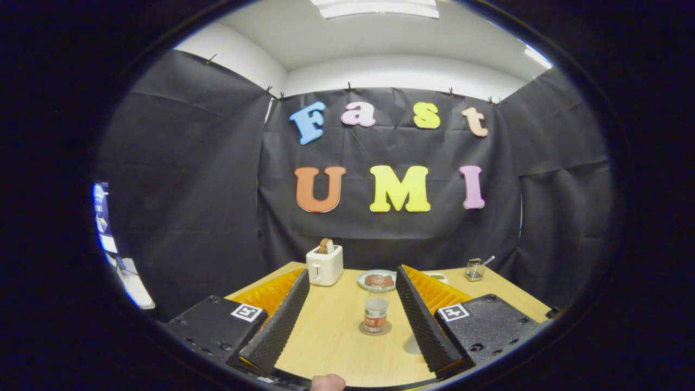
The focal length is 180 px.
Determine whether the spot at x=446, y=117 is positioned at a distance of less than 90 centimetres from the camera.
Yes
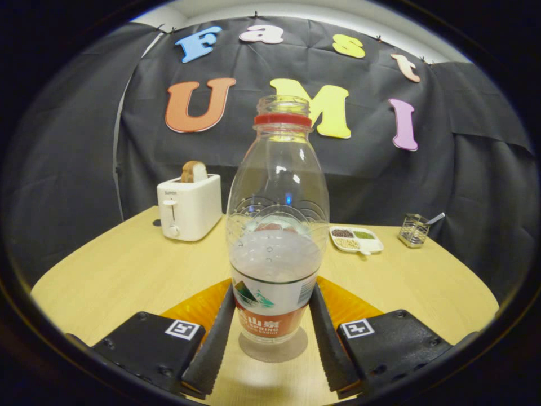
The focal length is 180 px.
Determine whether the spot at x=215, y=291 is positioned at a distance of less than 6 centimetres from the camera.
No
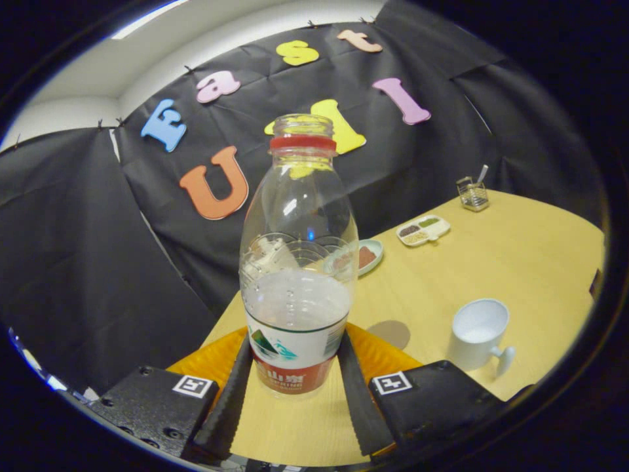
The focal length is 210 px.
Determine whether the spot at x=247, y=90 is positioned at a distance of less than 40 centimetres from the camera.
No
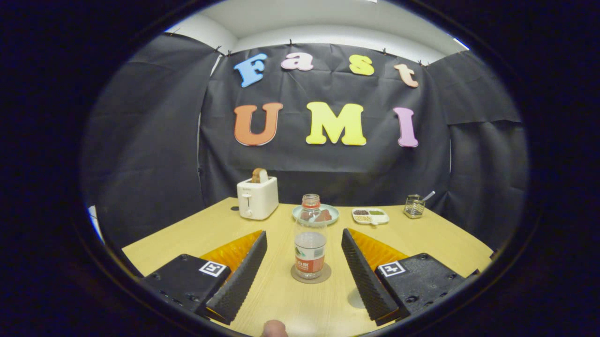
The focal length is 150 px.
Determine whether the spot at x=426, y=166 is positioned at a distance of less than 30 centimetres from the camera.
No
